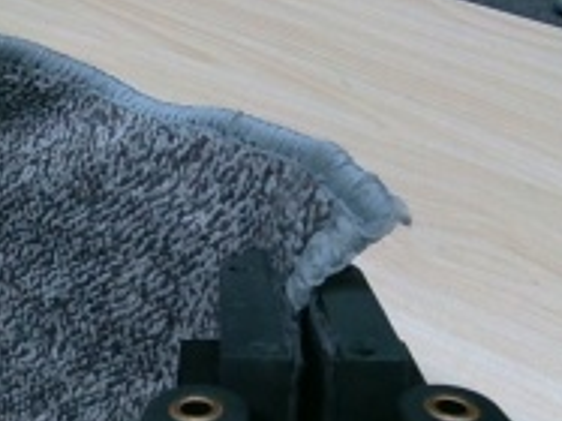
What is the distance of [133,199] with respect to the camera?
0.099m

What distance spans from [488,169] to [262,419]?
23.3 centimetres

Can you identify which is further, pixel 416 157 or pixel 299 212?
pixel 416 157

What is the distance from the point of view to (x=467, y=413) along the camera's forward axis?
0.228ft

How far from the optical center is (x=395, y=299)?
9.36 inches

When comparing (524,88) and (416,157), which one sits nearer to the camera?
(416,157)

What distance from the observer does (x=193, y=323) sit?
0.310 ft

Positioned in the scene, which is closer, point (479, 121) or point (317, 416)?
point (317, 416)

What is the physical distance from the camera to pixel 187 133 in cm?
9.8

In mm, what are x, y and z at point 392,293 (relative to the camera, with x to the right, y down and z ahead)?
(40, 30, 239)

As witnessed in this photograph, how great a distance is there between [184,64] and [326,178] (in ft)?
0.802

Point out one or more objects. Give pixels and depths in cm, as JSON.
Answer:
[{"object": "hem", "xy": [344, 202], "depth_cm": 9.5}]

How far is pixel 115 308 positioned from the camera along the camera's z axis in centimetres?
9.8

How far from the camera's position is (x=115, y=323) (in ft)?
0.322

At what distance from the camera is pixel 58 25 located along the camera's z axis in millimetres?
343

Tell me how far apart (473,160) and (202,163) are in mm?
213

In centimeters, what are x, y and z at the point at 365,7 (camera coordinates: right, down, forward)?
(4.4, -10.9, 36.7)
